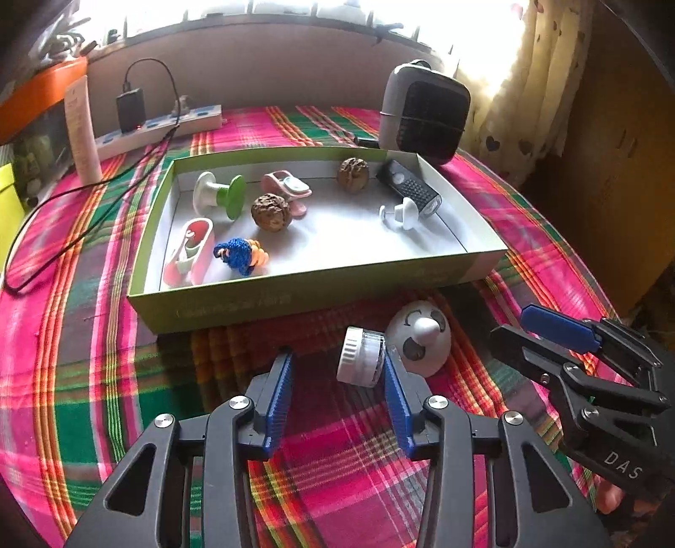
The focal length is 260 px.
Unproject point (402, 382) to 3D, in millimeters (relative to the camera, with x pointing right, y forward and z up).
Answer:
(24, 90, -36)

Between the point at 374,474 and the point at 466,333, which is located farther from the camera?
the point at 466,333

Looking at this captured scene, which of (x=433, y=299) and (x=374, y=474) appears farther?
(x=433, y=299)

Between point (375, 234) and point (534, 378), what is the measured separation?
0.494ft

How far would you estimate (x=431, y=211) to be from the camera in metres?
0.219

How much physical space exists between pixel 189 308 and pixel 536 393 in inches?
8.72

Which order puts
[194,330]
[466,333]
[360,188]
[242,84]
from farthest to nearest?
[242,84]
[360,188]
[466,333]
[194,330]

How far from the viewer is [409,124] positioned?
258 millimetres

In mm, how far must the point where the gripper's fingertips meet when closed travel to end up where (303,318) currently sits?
28

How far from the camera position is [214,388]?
0.361 ft

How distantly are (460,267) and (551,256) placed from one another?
0.213m

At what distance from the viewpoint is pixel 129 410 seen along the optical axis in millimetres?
90

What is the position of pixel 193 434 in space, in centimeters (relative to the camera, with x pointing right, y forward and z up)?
(-4.5, 6.3, -4.6)

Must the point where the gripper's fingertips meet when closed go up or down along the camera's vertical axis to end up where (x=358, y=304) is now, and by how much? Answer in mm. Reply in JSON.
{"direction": "up", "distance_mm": 24}

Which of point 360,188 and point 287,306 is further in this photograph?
point 360,188

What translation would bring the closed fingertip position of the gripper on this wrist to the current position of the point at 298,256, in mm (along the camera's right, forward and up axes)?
(-25, 40, 54)

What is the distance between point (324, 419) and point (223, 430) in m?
0.059

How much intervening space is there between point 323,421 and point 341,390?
1.8 centimetres

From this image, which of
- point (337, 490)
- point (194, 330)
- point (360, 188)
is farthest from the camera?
point (360, 188)

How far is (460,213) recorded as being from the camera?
0.673 feet

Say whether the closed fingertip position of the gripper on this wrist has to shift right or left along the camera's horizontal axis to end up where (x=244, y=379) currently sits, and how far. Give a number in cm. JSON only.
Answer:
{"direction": "left", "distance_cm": 4.5}

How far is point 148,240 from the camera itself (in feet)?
0.397

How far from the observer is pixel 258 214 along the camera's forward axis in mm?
162

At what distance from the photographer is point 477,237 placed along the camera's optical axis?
0.192 metres

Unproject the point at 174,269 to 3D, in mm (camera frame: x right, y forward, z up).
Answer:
(-94, 129, 10)

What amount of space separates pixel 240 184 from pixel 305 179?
0.078 metres

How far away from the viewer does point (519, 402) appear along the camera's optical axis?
127 millimetres
